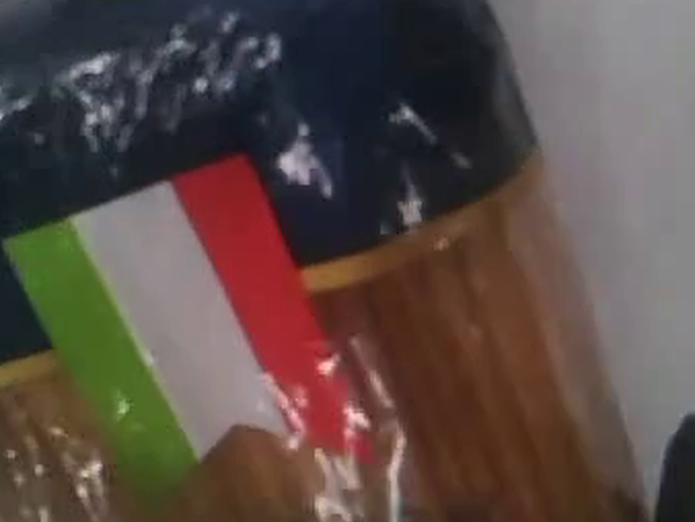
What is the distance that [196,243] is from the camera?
4.72 inches

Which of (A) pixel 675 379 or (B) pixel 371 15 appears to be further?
(A) pixel 675 379

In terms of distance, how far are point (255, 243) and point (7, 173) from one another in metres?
0.031

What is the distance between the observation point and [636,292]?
0.507 feet

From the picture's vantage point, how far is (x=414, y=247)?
12.0cm

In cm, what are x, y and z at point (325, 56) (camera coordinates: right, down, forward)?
(-0.2, -2.3, 11.5)

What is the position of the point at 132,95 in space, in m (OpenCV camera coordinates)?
(-0.025, -0.019, 0.117)

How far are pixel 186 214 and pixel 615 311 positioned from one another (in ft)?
0.231

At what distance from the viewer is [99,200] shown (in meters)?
0.119

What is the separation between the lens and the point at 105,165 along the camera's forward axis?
0.118 metres

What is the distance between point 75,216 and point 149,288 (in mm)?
12

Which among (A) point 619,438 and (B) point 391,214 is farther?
(A) point 619,438

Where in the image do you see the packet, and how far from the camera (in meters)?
(243,280), 0.121 meters

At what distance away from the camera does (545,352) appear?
0.129m

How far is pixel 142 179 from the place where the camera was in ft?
0.389

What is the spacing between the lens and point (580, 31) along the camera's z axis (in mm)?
145

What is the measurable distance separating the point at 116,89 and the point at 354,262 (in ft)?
0.113
